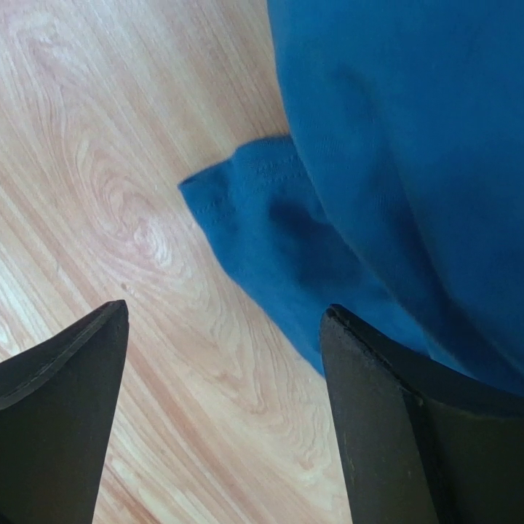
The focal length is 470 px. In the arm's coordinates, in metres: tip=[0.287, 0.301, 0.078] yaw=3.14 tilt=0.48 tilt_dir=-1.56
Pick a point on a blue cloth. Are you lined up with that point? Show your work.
Blue cloth: at (466, 204)
Going straight down, the gripper lands at: (223, 254)
Gap right in the image ≈ 0.060 m
Gap up in the image ≈ 0.042 m
Image right, in the arm's axes = (cos(yaw), sin(yaw)) = (cos(3.14), sin(3.14)) = (-1.000, 0.002)
Image up, in the arm's axes = (-sin(yaw), cos(yaw)) = (-0.002, -1.000)
Move = gap right × image right + gap up × image up = 0.060 × (-1.000, 0.002) + 0.042 × (-0.002, -1.000) = (-0.060, -0.042) m
Goal = tip + move = (0.287, 0.301) + (-0.060, -0.042) = (0.227, 0.259) m
Length of the move = √((-0.060)² + (-0.042)²) = 0.073 m
Lined up (within 0.02 m)? 0.073 ≥ 0.02, so no
